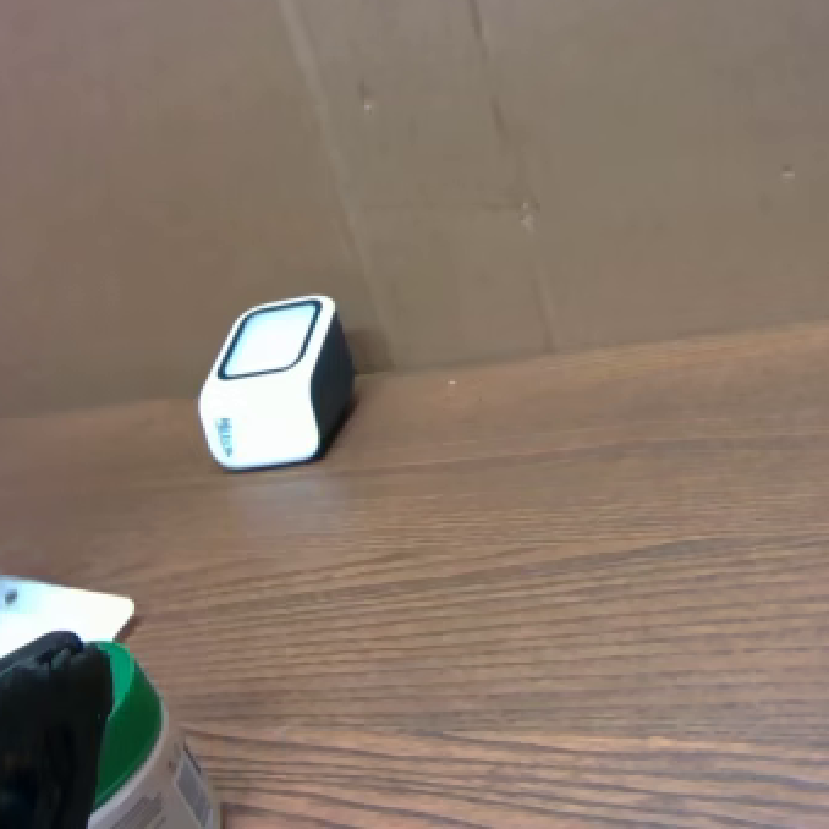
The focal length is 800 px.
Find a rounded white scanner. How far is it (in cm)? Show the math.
Location: (280, 385)
Edges: (198, 398), (352, 370)
Apparent size = sqrt((352 - 198)^2 + (398 - 370)^2) = 157 px
Real size ≈ 11.8 cm
Depth = focal length * real size / apparent size = 800 * 11.8 / 157 = 60.1 cm
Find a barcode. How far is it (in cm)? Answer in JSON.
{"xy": [191, 788], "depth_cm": 28.9}
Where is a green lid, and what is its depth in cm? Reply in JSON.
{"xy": [133, 729], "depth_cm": 26.3}
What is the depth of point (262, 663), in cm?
39.3
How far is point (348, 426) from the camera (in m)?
0.622
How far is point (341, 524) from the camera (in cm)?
49.5
